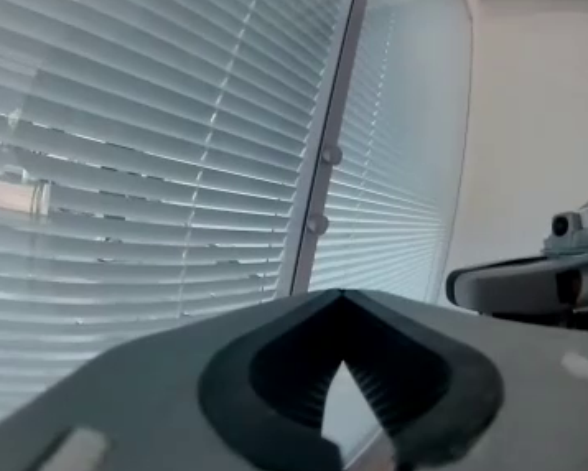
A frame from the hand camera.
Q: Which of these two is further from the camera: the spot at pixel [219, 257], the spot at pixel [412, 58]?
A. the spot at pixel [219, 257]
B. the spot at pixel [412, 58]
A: B.
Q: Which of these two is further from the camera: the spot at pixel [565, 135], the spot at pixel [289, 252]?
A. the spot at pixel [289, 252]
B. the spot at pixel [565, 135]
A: B.
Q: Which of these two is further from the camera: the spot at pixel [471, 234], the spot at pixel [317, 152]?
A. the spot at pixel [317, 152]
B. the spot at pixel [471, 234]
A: B.
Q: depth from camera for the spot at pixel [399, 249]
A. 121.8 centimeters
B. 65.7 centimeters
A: B.
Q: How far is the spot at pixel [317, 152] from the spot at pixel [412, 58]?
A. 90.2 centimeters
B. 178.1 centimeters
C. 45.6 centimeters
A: C.
